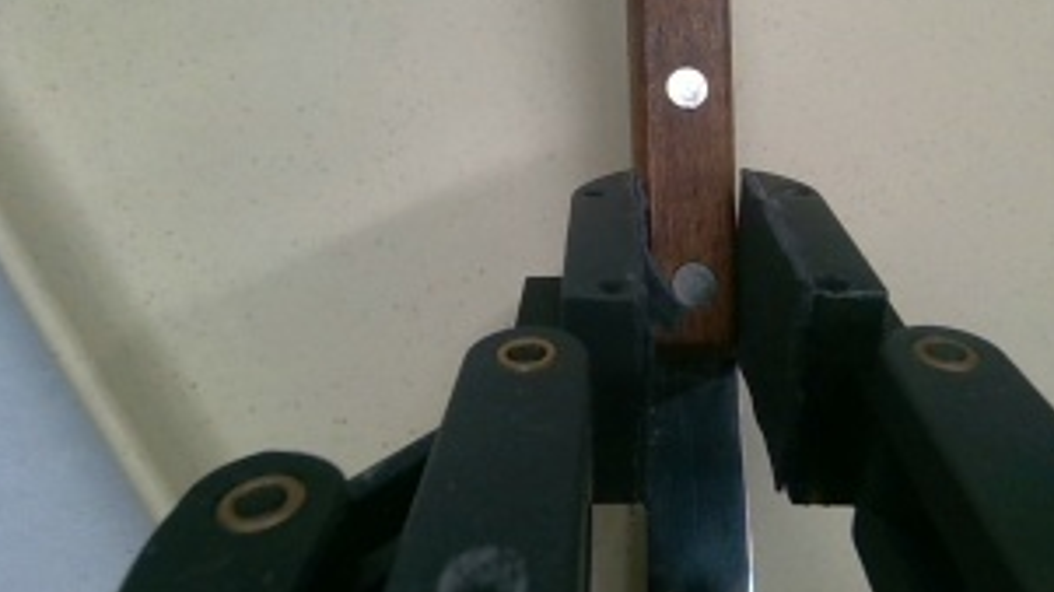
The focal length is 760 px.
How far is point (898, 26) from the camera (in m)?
0.156
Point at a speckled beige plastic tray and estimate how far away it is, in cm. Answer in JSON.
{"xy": [250, 22], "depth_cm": 11.8}
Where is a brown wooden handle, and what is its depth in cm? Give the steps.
Location: (677, 1)
Opposite edges: (633, 80), (731, 76)
Span in pixels = √((731 − 633)² + (80 − 76)²) = 98 px
Actual span ≈ 1.3 cm
Depth = focal length × actual span / span in pixels = 760 × 1.3 / 98 = 10.1 cm
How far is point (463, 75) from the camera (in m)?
0.125
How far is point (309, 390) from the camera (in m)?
0.107
